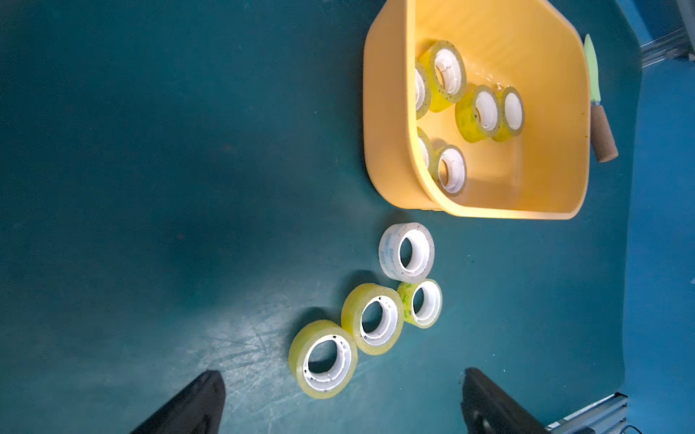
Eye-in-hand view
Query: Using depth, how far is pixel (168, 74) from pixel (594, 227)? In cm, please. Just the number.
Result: 59.2
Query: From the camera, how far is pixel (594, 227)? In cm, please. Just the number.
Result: 40.9
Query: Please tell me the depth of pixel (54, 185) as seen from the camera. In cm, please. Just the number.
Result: 11.1
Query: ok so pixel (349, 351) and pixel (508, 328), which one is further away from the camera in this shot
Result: pixel (508, 328)
